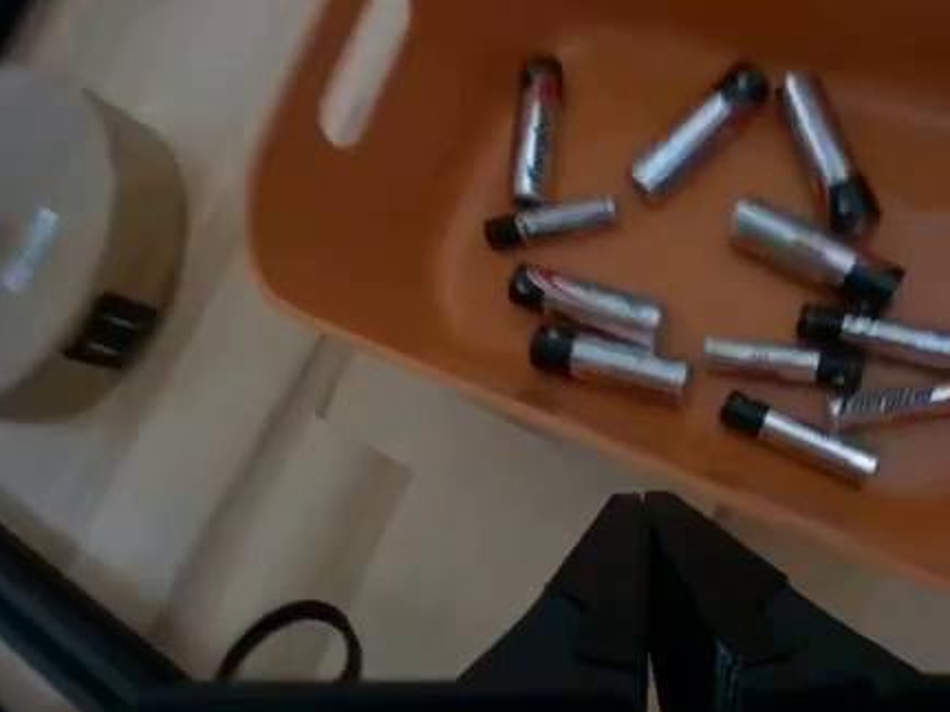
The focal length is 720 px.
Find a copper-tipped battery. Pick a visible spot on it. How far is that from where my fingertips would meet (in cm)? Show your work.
Where the fingertips would meet: pixel (633, 528), depth ≈ 11.0 cm
Copper-tipped battery: pixel (750, 417), depth ≈ 20.0 cm
Ahead = object depth − fingertip depth = 20.0 − 11.0 = 9.0 cm
Right of the fingertips ≈ 4.1 cm
Down from the fingertips ≈ -1.5 cm
Straight-line distance = √(ahead² + right² + down²) = √(9.0² + 4.1² + (-1.5)²) = 10.0 cm
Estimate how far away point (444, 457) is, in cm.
23.6
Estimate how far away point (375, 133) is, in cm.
20.6
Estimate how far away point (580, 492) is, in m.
0.221
